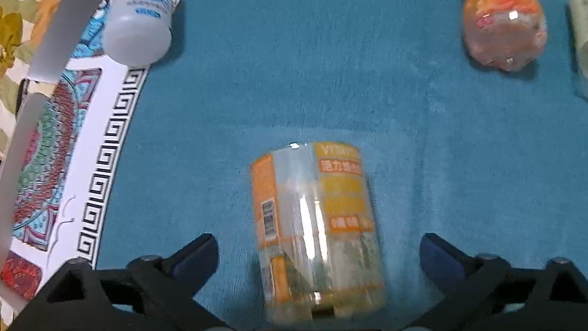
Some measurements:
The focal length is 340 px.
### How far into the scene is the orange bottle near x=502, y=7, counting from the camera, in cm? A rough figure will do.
Estimated at 17 centimeters.

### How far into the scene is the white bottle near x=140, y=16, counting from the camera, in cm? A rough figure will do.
Estimated at 22 centimeters.

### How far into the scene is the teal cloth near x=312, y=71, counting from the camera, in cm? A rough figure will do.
Estimated at 24 centimeters.

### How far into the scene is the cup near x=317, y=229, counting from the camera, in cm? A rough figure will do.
Estimated at 14 centimeters.

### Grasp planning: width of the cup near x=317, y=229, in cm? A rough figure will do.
Best guess: 6 centimeters.

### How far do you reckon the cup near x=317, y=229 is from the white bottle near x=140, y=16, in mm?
Somewhere around 208 millimeters.

